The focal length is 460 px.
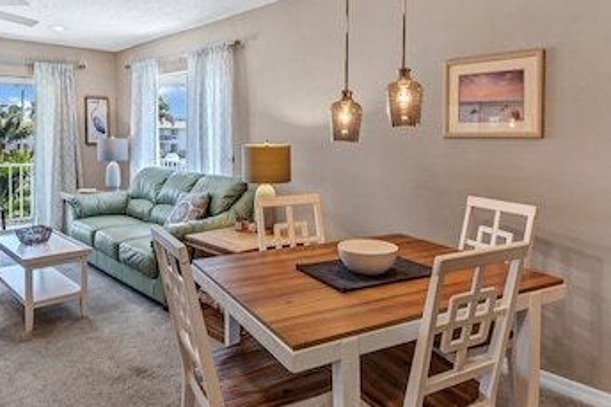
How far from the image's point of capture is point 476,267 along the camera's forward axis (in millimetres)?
1475

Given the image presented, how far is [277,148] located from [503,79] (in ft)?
4.94

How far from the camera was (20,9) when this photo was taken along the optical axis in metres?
3.89

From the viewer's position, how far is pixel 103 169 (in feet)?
20.1

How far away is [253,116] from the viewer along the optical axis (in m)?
4.29

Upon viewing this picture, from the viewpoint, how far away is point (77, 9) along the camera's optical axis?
12.8ft

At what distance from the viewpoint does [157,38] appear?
17.3 feet

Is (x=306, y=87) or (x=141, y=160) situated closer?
(x=306, y=87)

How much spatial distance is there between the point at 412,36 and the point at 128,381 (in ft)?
8.92

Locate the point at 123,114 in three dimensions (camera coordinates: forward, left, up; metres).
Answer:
(6.09, 2.57, 1.26)

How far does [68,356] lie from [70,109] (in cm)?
382

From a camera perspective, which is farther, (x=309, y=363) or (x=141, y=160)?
(x=141, y=160)

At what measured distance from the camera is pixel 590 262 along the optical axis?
2545 mm

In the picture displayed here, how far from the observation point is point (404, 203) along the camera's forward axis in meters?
3.24

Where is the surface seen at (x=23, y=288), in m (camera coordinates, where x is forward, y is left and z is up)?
(3.31, 2.10, -0.62)

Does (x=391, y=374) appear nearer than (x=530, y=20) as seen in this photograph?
Yes

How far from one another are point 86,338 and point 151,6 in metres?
2.80

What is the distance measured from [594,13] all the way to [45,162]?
18.7 ft

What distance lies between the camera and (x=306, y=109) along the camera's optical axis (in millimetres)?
3784

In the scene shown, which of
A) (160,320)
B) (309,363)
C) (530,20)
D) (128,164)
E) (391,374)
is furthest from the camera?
(128,164)

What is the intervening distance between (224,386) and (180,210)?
2.59 meters

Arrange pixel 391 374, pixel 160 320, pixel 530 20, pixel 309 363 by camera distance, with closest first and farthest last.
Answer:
pixel 309 363 → pixel 391 374 → pixel 530 20 → pixel 160 320

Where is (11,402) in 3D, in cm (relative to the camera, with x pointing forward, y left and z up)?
(236, 152, -101)
